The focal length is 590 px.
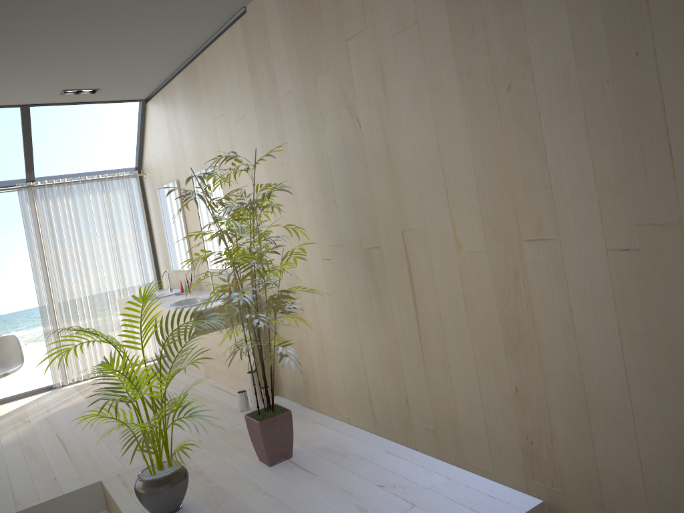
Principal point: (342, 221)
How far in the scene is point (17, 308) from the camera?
583 inches

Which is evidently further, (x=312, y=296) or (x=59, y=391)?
(x=59, y=391)

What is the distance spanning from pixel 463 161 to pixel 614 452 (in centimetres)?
125

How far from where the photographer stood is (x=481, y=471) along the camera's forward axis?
2728 mm

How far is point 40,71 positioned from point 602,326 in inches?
171

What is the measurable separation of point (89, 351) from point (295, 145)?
381cm

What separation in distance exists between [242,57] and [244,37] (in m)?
0.14

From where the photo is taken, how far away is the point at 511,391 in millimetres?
2492

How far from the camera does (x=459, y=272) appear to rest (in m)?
2.64

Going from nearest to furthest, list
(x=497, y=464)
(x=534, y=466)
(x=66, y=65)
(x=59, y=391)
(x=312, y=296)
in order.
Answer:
(x=534, y=466)
(x=497, y=464)
(x=312, y=296)
(x=66, y=65)
(x=59, y=391)

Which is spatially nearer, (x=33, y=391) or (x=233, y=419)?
(x=233, y=419)

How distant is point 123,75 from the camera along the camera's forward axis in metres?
5.04

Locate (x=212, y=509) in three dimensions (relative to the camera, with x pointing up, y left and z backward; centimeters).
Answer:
(-139, 63, -286)

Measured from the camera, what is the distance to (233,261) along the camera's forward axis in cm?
300

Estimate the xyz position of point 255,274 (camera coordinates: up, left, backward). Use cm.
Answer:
(-30, 48, -331)

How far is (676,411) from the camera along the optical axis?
75.2 inches

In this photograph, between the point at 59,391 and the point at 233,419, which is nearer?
the point at 233,419

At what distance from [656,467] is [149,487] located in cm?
217

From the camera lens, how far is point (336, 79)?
320cm

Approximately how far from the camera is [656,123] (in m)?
1.82

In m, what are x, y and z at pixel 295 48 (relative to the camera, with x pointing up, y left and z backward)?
(1.02, 0.27, -3.50)

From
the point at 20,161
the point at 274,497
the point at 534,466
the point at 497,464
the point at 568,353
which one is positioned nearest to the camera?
the point at 568,353

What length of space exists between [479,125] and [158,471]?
87.9 inches
